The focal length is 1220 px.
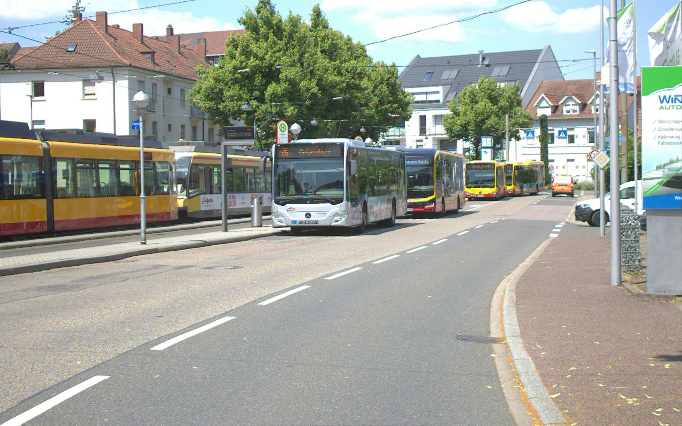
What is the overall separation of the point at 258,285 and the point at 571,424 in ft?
36.7

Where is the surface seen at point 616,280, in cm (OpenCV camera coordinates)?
(435, 113, 1908)

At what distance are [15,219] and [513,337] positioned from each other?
911 inches

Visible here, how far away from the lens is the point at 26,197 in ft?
117

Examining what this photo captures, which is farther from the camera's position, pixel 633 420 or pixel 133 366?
pixel 133 366

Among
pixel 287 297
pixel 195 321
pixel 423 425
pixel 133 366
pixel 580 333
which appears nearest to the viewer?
pixel 423 425

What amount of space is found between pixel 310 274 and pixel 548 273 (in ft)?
13.6

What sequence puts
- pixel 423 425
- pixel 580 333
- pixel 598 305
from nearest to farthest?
pixel 423 425 < pixel 580 333 < pixel 598 305

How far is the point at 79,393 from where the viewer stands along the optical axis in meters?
9.11

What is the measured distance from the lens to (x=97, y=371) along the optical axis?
10.3 m

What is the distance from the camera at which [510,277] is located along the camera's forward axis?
71.3ft

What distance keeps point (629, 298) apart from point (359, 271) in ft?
22.7

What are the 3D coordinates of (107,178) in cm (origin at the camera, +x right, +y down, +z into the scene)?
(-759, -99, 3998)

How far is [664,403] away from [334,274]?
12.8 metres

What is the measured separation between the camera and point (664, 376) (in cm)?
992

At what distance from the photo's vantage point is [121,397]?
898 centimetres

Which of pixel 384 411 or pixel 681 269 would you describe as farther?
pixel 681 269

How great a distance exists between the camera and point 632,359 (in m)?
10.9

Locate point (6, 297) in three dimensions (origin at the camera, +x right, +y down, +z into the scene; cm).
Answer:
(-449, 120, 1645)

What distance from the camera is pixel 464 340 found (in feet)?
42.5

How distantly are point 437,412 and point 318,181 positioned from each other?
32087 mm

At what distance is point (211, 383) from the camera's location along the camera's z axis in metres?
9.64
